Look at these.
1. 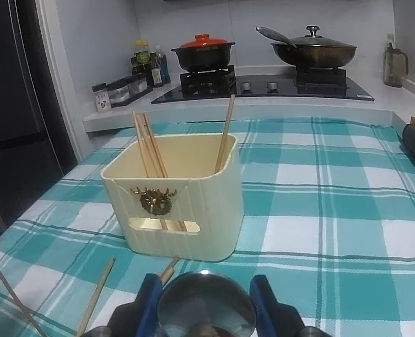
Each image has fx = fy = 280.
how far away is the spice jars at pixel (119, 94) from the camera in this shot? 40.2 inches, roughly.
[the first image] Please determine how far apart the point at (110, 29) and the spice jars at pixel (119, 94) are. It comes to 14.0 inches.
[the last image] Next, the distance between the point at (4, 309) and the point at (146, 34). Just about 54.1 inches.
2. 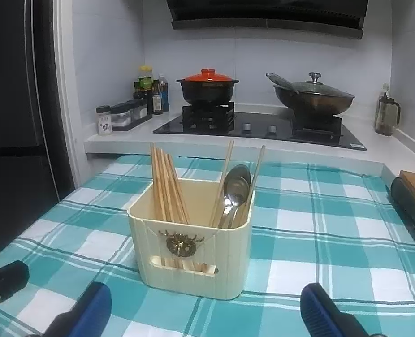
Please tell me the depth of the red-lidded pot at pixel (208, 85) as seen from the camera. I'd estimate 40.4 inches.
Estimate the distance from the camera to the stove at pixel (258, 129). I'd estimate 39.6 inches.
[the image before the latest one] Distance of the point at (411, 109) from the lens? Maybe 26.2 inches.
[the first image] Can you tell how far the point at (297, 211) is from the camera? That's 16.1 inches.
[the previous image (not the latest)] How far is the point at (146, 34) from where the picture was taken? 51.7 inches from the camera.
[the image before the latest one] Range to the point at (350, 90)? Estimated at 33.3 inches.
